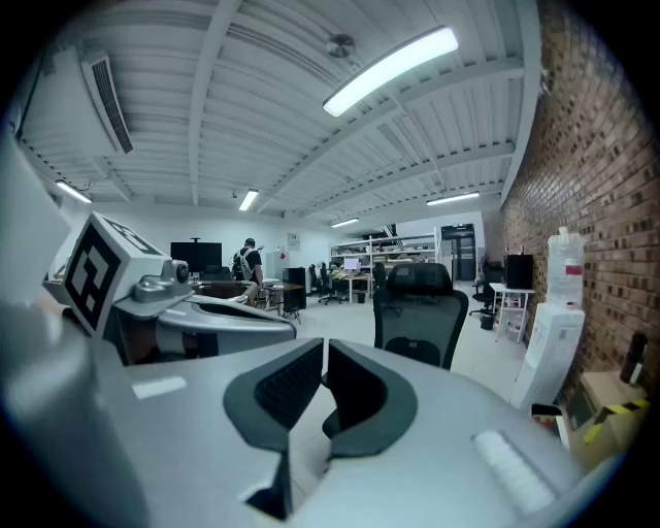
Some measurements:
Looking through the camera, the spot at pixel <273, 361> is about 7.0 cm away.
